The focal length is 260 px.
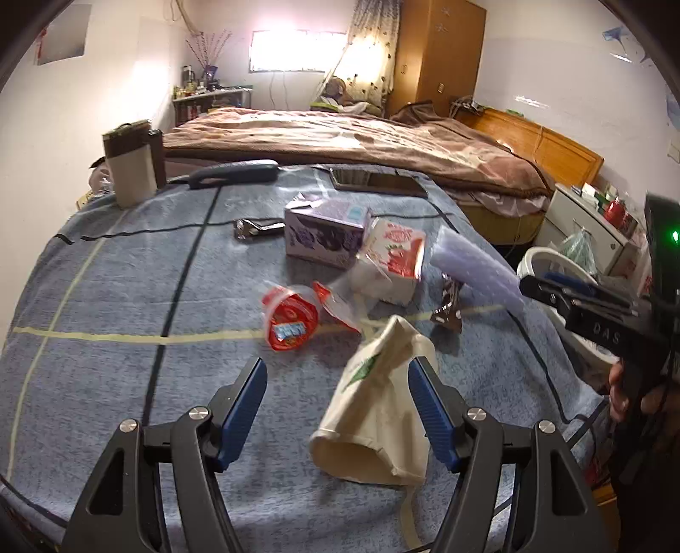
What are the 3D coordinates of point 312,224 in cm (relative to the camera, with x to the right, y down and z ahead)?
(-2.0, -5.7, 21.1)

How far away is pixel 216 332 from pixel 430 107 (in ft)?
7.635

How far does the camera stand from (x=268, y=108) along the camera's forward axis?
215.6 centimetres

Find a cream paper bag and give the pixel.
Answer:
(378, 408)

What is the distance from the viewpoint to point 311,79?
199.0 centimetres

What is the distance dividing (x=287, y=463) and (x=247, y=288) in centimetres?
13.9

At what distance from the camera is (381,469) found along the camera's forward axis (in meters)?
0.108

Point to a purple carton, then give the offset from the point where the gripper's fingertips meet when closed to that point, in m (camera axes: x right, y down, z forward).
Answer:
[323,229], offset (-0.011, -0.087, 0.081)

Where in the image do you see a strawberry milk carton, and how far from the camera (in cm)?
(395, 260), 20.4 cm

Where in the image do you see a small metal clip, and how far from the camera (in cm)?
(256, 229), 25.2 cm

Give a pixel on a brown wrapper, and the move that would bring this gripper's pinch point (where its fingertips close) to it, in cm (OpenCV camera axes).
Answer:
[449, 305], offset (8.9, -2.5, 6.3)

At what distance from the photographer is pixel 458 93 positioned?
61.65 inches

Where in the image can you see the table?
(106, 298)

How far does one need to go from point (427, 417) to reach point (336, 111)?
2591 millimetres

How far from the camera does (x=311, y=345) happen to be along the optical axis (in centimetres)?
17.4

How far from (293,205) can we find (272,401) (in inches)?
6.13

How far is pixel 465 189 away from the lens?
2.540 feet

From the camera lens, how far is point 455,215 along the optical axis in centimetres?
33.6

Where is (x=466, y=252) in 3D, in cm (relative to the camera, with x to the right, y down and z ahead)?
(11.1, -3.5, 20.4)

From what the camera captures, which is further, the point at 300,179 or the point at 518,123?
the point at 518,123

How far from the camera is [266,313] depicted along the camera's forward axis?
6.03 inches

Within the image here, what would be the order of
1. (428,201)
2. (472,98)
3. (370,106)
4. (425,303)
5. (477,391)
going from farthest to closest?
(370,106), (472,98), (428,201), (425,303), (477,391)

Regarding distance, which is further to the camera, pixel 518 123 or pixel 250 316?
pixel 518 123
